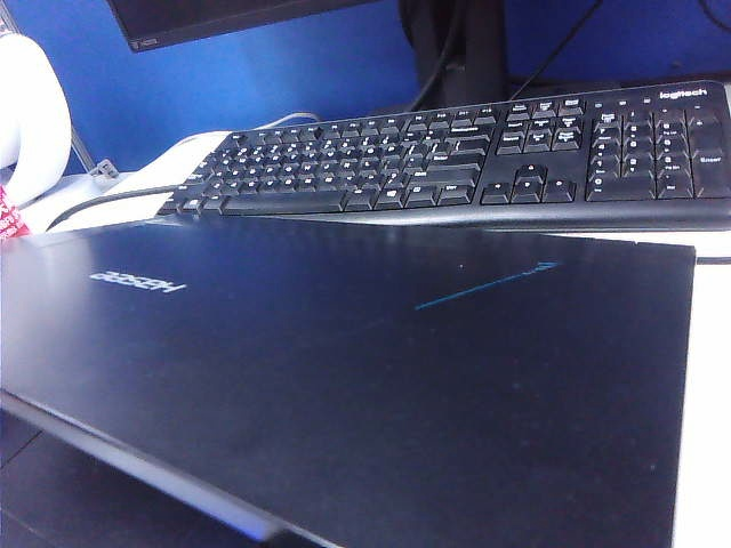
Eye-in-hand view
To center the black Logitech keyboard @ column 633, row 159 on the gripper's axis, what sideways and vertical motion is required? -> 16.9 centimetres right, 3.0 centimetres down
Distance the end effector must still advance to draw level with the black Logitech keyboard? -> 26.1 centimetres
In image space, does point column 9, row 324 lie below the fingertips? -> no
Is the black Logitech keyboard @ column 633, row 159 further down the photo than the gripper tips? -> no
